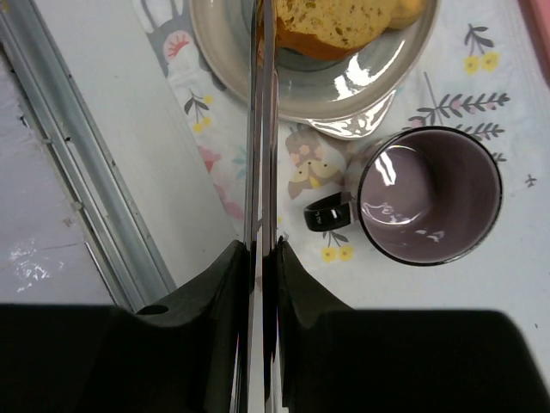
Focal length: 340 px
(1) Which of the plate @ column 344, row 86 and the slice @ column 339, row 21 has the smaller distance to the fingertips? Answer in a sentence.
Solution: For the plate @ column 344, row 86 versus the slice @ column 339, row 21, the item nearer the tool tip is the slice.
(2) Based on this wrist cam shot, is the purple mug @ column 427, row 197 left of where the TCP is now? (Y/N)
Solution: N
